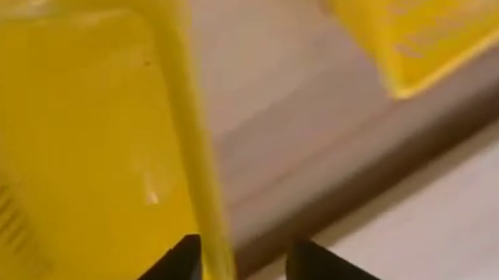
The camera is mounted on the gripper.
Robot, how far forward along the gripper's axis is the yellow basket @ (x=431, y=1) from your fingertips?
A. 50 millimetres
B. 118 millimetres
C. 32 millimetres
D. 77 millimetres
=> B.
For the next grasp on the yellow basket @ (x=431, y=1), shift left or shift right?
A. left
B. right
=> B.
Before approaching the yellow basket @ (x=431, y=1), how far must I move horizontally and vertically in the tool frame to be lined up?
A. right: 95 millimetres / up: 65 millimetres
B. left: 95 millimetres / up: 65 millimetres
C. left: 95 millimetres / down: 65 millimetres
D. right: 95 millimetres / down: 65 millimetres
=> A.
